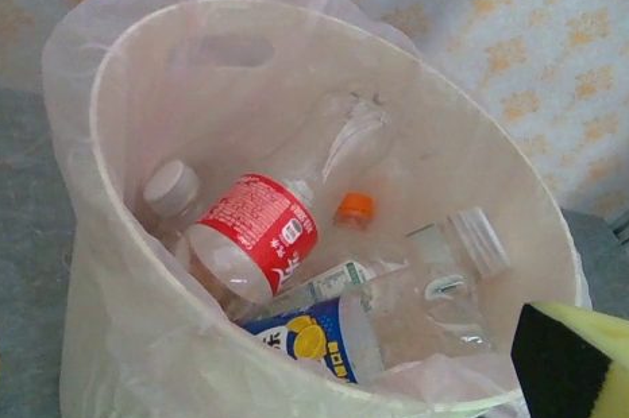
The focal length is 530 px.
The white cap @ column 172, row 188 is the goal; which way does the bin @ column 162, row 379 move relative to the camera: farther or closer?

Farther.

Someone wants to drag the bin @ column 162, row 379 to the red-orange label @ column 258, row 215. Do they drag it right or left in the picture?

Right.

On screen, must the red-orange label move down or up to reach the bin @ column 162, row 379?

Down.

right or left: gripper position relative to the white cap @ column 172, row 188 in the photo?

Right.

Does moving the bin @ column 162, row 379 to where the red-orange label is mean moving it farther from the camera or closer to the camera?

Farther.

In this photo, would you say the bin @ column 162, row 379 is down or up from the white cap @ column 172, row 188?

Down.

